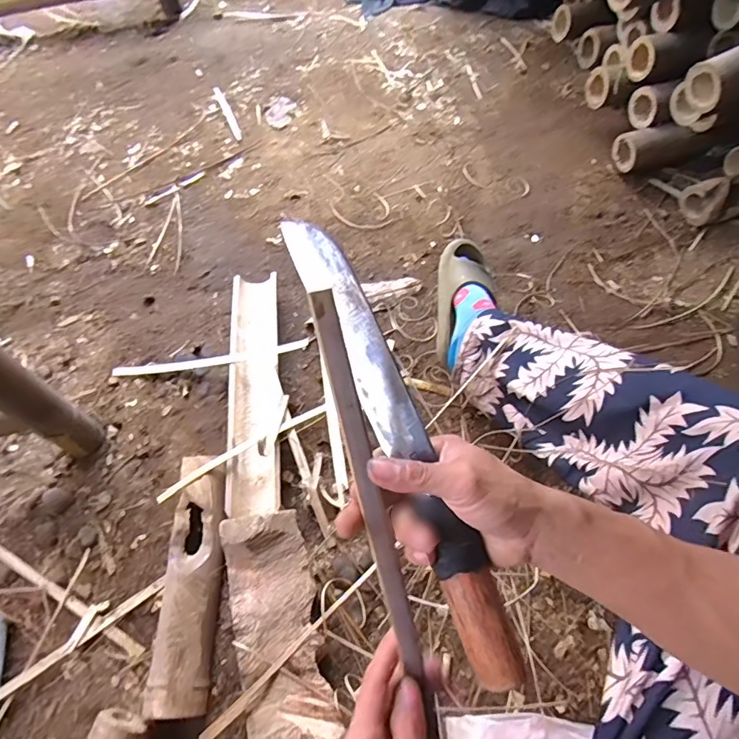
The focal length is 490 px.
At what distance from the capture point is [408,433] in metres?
0.34

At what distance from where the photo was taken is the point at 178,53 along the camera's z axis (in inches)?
51.63

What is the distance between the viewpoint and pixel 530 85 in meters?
1.21

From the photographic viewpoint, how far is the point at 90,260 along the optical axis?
966 millimetres

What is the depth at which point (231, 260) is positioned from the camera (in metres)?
0.97

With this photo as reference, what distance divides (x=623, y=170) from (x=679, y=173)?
13.3 centimetres

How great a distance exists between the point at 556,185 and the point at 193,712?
1108 millimetres

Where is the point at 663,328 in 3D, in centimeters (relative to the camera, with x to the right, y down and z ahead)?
(52.1, -7.3, 87.3)

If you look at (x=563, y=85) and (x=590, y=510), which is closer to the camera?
(x=590, y=510)

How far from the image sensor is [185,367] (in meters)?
0.84

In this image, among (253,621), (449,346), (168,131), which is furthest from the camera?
(168,131)

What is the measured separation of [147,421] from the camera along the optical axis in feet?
2.60

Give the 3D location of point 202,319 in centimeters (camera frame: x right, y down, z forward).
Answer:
(-30.6, -9.1, 90.2)

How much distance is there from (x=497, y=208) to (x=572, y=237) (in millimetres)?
162

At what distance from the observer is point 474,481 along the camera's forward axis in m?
0.30

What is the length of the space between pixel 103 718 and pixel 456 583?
0.50 meters

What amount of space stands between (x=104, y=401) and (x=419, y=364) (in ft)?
1.72

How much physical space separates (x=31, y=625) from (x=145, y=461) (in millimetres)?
247

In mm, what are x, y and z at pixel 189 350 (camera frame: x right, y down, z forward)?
(-311, -33, 853)

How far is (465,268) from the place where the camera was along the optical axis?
0.85m

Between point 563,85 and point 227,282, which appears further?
point 563,85

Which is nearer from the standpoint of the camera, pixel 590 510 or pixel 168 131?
pixel 590 510

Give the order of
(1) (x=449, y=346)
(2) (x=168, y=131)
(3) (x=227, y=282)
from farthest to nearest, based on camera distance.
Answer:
(2) (x=168, y=131)
(3) (x=227, y=282)
(1) (x=449, y=346)
